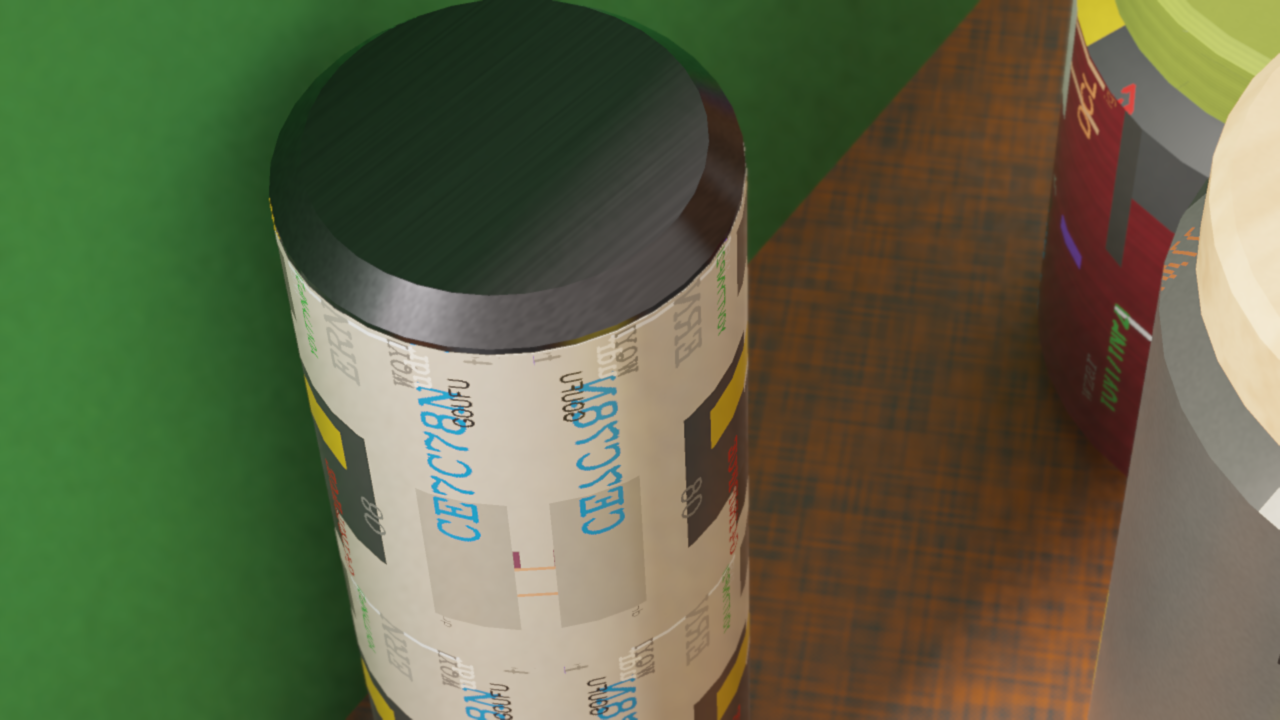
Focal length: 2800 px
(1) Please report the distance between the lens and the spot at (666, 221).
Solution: 0.299m
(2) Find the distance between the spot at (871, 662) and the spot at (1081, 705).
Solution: 0.032m
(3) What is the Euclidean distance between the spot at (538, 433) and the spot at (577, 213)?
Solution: 0.025m
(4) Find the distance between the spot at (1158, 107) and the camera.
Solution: 0.381m
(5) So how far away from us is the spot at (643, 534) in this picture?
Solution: 0.326m
